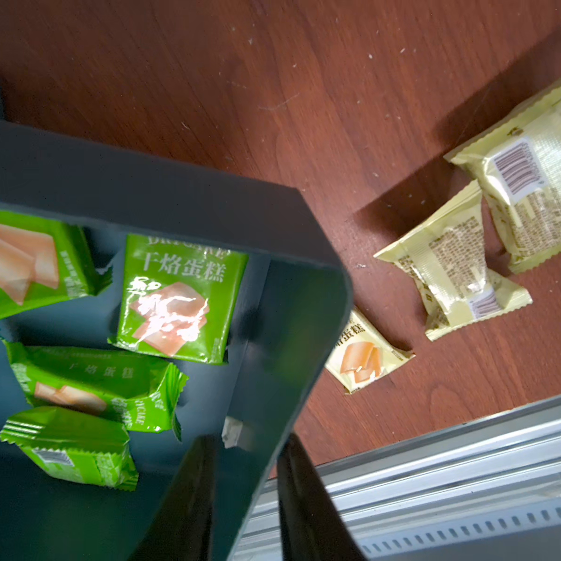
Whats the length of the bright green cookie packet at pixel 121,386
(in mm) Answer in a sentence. The maximum extent of the bright green cookie packet at pixel 121,386 is roughly 76 millimetres.
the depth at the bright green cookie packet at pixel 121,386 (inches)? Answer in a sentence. From the lens, the bright green cookie packet at pixel 121,386 is about 5.7 inches away.
